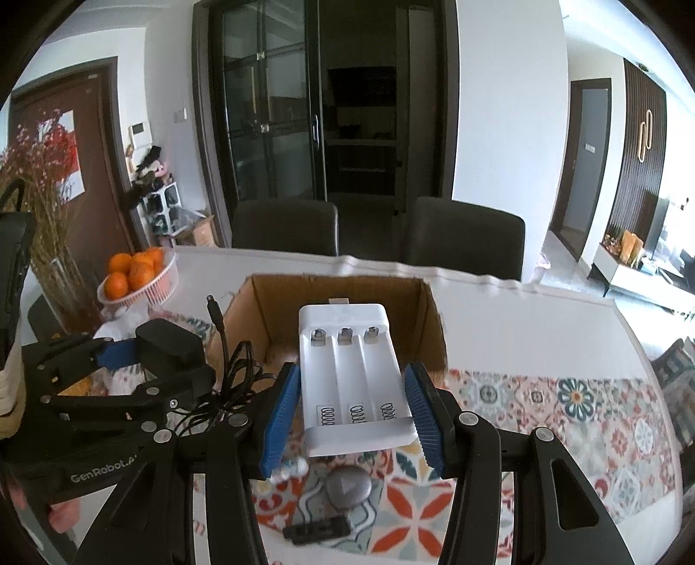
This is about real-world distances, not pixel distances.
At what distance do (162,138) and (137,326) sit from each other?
188.1 cm

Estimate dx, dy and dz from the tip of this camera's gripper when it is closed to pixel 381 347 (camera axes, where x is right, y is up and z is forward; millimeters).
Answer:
(13, 13, 0)

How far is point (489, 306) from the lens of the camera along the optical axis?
0.515 meters

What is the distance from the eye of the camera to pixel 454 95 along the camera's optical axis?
0.927 m

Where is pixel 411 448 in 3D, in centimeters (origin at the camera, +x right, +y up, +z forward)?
(7.6, -19.0, 30.0)

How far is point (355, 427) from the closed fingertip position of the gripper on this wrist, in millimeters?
33

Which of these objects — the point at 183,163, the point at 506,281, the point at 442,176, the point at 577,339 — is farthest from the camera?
the point at 183,163

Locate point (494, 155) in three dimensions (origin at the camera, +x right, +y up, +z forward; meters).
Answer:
(0.712, 0.719, 1.059)

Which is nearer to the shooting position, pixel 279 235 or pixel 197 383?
pixel 197 383

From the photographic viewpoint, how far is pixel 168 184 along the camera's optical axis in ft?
4.900

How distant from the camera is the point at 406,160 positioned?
143.0cm

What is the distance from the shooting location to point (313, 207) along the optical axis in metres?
0.702

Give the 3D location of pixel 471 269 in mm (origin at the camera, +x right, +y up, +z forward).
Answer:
(360, 90, 745)

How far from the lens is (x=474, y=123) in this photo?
3.247ft

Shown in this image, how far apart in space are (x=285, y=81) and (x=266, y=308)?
59.75 inches

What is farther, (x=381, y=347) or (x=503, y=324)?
(x=503, y=324)

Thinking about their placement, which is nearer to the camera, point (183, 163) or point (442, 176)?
point (442, 176)

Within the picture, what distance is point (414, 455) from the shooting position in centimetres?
29.2

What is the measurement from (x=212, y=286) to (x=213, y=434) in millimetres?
617

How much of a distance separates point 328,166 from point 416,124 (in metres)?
2.121

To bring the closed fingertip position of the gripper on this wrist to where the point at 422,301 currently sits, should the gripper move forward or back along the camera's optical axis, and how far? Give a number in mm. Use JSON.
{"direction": "forward", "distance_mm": 198}

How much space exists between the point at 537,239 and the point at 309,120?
1.482 m

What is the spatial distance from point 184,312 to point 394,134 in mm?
3155

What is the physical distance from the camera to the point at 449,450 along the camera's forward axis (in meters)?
0.065

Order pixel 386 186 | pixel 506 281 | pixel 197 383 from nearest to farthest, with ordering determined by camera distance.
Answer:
pixel 197 383
pixel 506 281
pixel 386 186

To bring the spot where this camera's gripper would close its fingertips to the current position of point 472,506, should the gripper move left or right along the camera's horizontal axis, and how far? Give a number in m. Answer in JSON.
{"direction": "right", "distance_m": 0.026}

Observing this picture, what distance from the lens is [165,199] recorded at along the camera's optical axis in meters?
1.516
